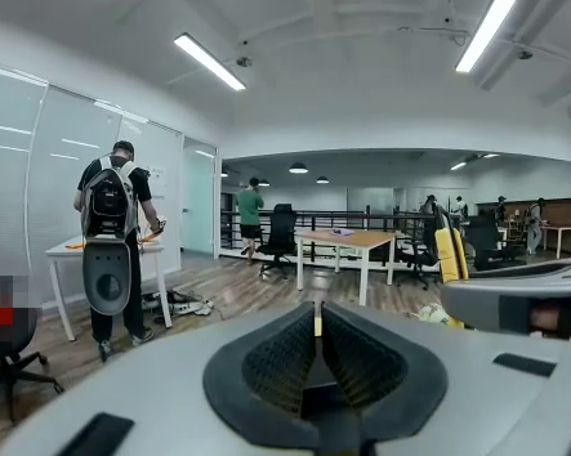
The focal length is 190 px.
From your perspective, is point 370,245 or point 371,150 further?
point 371,150

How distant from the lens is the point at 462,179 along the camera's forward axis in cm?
386.5

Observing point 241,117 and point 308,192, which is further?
point 308,192

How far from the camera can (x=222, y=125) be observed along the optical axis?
402.0 cm

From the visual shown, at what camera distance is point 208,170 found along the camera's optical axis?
4061mm

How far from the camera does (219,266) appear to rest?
363.0cm

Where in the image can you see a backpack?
(112, 229)

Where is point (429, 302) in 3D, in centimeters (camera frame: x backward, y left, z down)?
(-186.4, -166.4, 92.6)

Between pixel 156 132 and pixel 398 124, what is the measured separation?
405.6 centimetres

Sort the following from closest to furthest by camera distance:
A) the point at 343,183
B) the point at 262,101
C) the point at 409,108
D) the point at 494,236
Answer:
1. the point at 494,236
2. the point at 409,108
3. the point at 262,101
4. the point at 343,183

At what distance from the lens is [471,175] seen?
3.750m

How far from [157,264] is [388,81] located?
439.9 cm

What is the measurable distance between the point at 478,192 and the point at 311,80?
5250 mm

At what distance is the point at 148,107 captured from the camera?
7.972ft

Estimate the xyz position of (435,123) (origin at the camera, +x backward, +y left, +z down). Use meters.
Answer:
(-2.495, -2.582, -1.832)

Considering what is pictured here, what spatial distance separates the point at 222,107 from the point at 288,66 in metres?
1.768

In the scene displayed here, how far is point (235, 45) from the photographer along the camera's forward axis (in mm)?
2367

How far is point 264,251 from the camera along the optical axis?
313.0 cm
